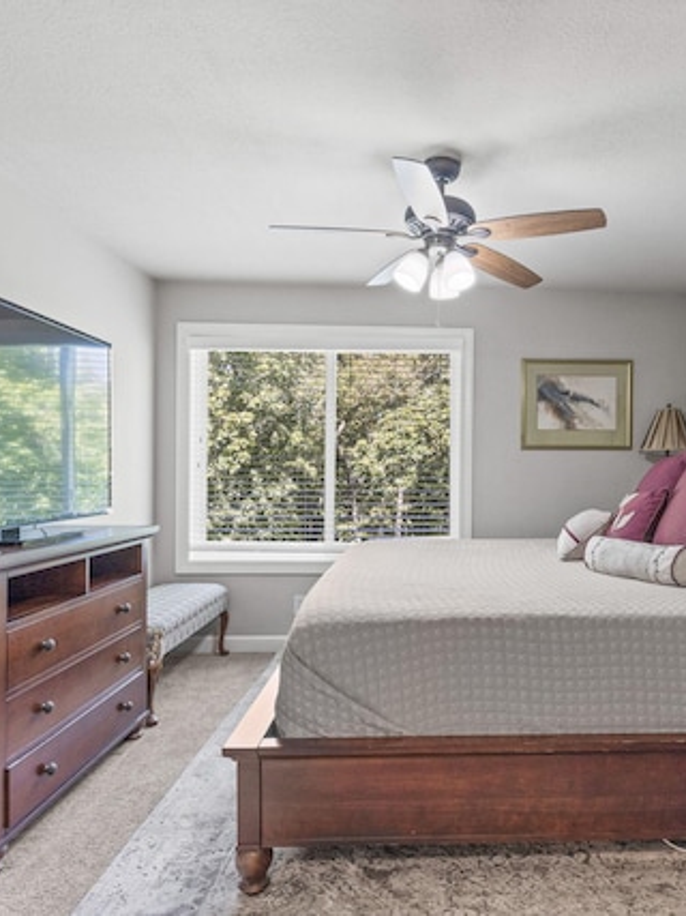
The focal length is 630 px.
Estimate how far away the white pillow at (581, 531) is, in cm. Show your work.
Endpoints: (606, 510), (560, 560)
Real span ≈ 31.7 cm
Span in the image = √((606 - 560)² + (560 - 510)²) = 68 px
Distance = focal length × real span / span in the image = 630 × 31.7 / 68 = 293.7 cm
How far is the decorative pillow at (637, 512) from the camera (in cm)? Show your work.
Endpoints: (657, 489), (634, 541)
Real span ≈ 24.3 cm
Span in the image = √((657 - 634)² + (541 - 489)²) = 57 px
Distance = focal length × real span / span in the image = 630 × 24.3 / 57 = 268.6 cm
